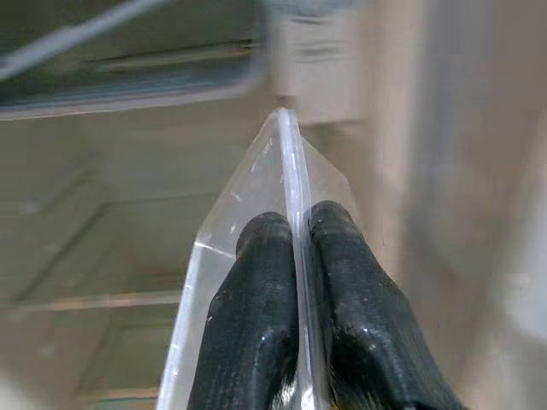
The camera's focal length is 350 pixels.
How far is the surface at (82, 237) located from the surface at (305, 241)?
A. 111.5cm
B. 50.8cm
B.
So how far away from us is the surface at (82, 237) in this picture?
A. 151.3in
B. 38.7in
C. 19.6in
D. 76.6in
C.
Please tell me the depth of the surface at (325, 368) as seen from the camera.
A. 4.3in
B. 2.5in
B.
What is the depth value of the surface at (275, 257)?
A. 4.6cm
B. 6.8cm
B.
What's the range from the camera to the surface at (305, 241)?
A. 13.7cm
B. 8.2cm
B.
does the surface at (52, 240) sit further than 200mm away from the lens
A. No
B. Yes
B.
